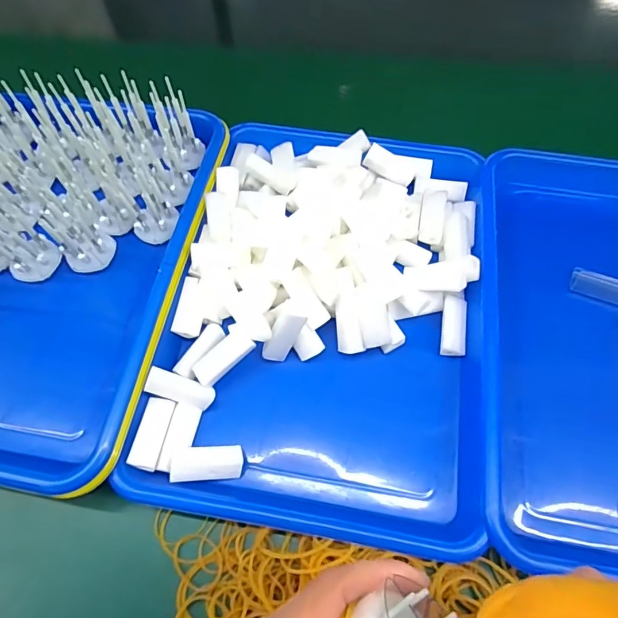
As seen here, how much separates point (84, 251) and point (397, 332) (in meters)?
0.251

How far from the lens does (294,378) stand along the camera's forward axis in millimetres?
338

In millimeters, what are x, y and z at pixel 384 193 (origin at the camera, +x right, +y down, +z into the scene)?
(62, -95, 374)

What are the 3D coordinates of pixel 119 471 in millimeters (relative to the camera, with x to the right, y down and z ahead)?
(-119, 102, 285)

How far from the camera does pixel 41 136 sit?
39.9 cm

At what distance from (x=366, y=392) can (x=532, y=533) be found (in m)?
0.137

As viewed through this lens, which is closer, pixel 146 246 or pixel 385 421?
pixel 385 421

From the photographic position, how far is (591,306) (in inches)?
14.27

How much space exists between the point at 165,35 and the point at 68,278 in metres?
1.804

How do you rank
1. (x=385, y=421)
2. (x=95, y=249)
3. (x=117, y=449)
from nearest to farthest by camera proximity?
(x=117, y=449), (x=385, y=421), (x=95, y=249)

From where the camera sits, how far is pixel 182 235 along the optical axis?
353mm

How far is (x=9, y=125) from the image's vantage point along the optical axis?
1.321ft

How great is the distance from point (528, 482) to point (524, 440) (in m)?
0.029

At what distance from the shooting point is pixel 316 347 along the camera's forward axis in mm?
338

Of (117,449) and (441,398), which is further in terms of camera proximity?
(441,398)

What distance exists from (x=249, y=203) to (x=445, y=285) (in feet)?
0.587

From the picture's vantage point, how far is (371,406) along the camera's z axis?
13.21 inches

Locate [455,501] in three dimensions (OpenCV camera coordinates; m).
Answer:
(0.096, 0.126, 0.298)

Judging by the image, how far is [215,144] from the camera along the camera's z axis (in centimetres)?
40.4

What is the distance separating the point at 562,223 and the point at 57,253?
43.3 cm

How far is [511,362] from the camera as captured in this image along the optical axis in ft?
1.122

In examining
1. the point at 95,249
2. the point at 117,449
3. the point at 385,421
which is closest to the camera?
the point at 117,449
